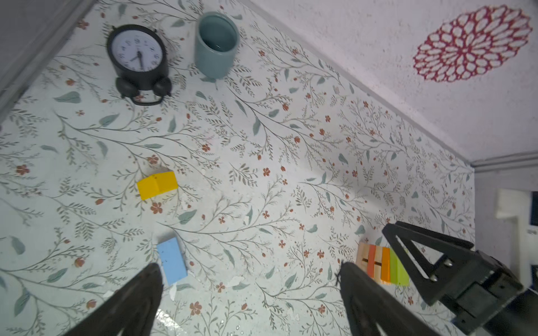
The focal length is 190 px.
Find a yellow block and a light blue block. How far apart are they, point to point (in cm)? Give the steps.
Yellow block: at (161, 182), depth: about 29.8 cm
Light blue block: at (172, 261), depth: about 29.2 cm
Offset in the image plane: about 11.6 cm
Depth offset = 29.8 - 29.2 = 0.6 cm
Straight-line distance = sqrt(offset in the image plane^2 + depth offset^2) = sqrt(11.6^2 + 0.6^2) = 11.6 cm
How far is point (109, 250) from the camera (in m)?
0.281
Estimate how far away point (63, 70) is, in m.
0.301
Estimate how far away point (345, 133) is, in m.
0.478
